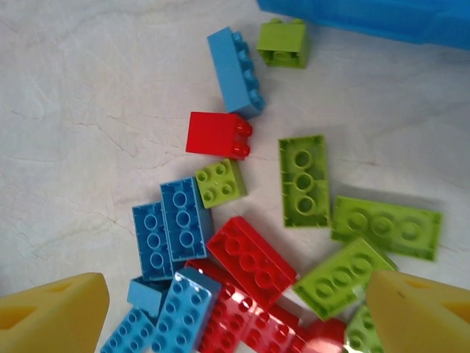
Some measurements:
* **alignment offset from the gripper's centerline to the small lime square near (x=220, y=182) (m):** 0.011 to the left; 0.030 down
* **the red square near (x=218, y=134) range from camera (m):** 0.213
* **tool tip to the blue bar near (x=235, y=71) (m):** 0.162
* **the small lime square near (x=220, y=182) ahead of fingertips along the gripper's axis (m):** 0.132
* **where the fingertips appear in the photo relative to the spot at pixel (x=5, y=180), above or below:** below
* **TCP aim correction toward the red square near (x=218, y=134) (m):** 0.012 to the left; 0.006 up
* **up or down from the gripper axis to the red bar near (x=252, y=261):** down
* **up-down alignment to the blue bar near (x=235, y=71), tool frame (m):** 0.049 up
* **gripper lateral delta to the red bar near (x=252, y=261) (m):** 0.013 to the right
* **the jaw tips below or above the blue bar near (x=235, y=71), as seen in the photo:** below
